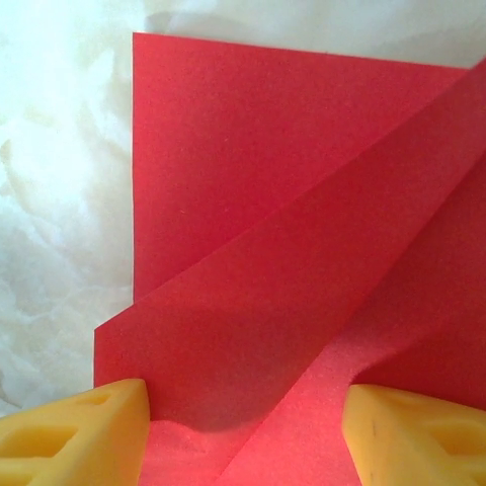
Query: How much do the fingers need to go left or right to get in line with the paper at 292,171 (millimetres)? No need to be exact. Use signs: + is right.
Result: +8
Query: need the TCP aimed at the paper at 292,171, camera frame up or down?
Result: up
